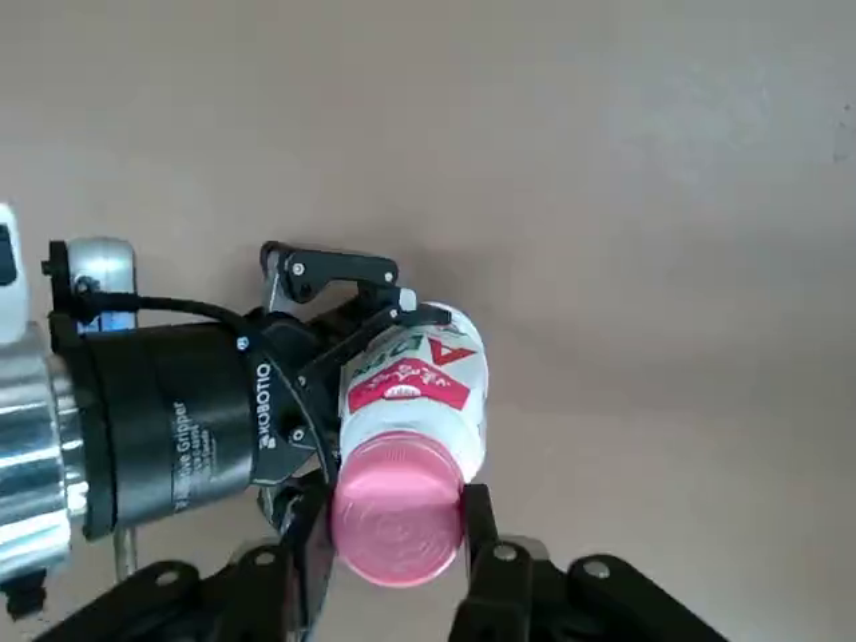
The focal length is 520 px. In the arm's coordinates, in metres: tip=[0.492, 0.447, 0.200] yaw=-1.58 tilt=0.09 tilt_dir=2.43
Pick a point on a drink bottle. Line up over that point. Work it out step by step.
Drink bottle: at (416, 376)
Spot straight below the gripper: (401, 504)
Gap right in the image: about 0.001 m
Gap up in the image: about 0.026 m
Image right, in the arm's axes = (cos(yaw), sin(yaw)) = (cos(-1.58), sin(-1.58)) = (-0.009, -1.000)
Image up, in the arm's axes = (-sin(yaw), cos(yaw)) = (1.000, -0.009)
Move = gap right * image right + gap up * image up = 0.001 * (-0.009, -1.000) + 0.026 * (1.000, -0.009) = (0.026, -0.001) m
Target = tip + move = (0.492, 0.447) + (0.026, -0.001) = (0.518, 0.446) m
Distance to move = sqrt(0.026^2 + (-0.001)^2) = 0.026 m
Lined up before the move (within 0.02 m)? 0.026 >= 0.02, so no
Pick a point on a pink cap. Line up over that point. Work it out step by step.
Pink cap: at (397, 526)
Spot straight below the gripper: (401, 504)
Gap right in the image: about 0.000 m
Gap up in the image: about -0.002 m
Image right, in the arm's axes = (cos(yaw), sin(yaw)) = (cos(-1.58), sin(-1.58)) = (-0.009, -1.000)
Image up, in the arm's axes = (-sin(yaw), cos(yaw)) = (1.000, -0.009)
Move = gap right * image right + gap up * image up = 0.000 * (-0.009, -1.000) + (-0.002) * (1.000, -0.009) = (-0.002, 0.000) m
Target = tip + move = (0.492, 0.447) + (-0.002, 0.000) = (0.490, 0.447) m
Distance to move = sqrt((-0.002)^2 + 0.000^2) = 0.002 m
Lined up before the move (within 0.02 m)? 0.002 < 0.02, so yes
